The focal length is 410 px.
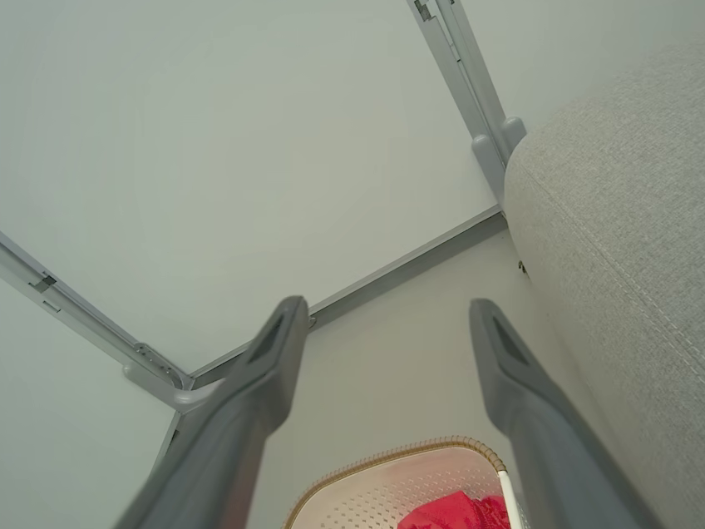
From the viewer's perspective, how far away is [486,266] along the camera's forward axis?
873 mm

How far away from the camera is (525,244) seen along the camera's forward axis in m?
0.44

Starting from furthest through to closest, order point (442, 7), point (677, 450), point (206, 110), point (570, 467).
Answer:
point (206, 110), point (442, 7), point (677, 450), point (570, 467)

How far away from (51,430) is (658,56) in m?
1.07

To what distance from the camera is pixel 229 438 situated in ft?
0.23

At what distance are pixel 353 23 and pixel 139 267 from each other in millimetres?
695

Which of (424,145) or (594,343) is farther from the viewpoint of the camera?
(424,145)

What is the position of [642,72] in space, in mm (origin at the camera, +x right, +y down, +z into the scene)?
(289, -192, 391)

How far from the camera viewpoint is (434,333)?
2.678 feet

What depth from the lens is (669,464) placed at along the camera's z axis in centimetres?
23.1

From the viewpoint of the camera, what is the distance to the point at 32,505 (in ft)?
2.22

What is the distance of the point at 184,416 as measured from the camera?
101.0cm

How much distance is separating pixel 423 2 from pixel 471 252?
0.51 meters

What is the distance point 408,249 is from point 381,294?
0.506 feet

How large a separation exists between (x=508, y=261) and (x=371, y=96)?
0.43m

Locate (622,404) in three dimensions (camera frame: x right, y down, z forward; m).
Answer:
(0.195, 0.102, 0.280)

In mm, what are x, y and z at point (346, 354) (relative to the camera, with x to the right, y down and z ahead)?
(-14, 210, 938)

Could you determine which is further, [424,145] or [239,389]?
[424,145]

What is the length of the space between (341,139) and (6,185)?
689 millimetres

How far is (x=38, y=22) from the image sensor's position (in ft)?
2.30

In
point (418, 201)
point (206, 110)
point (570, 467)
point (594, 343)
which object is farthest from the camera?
point (418, 201)

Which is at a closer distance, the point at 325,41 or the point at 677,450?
the point at 677,450

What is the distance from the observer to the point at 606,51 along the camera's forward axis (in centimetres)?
72.2
